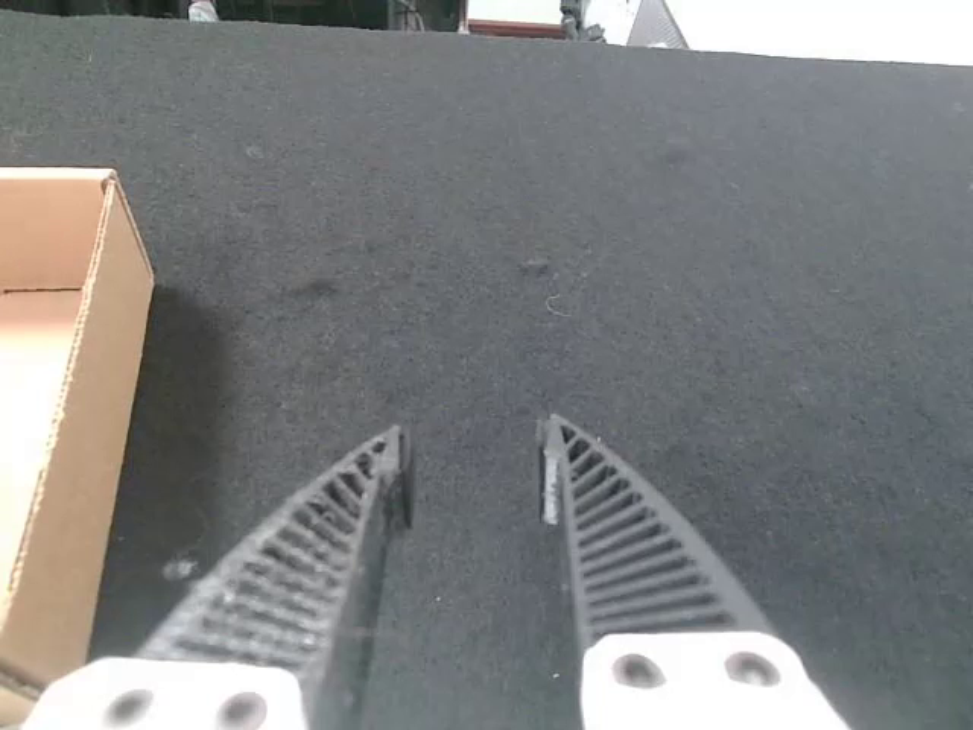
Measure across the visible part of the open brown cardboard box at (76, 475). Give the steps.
Physical span: about 14.1 cm
Opposite edges: (76, 169), (76, 666)
Span in pixels = 666 - 169 = 497 px
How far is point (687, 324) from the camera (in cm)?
26.4
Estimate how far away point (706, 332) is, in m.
0.263
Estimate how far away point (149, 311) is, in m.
0.246
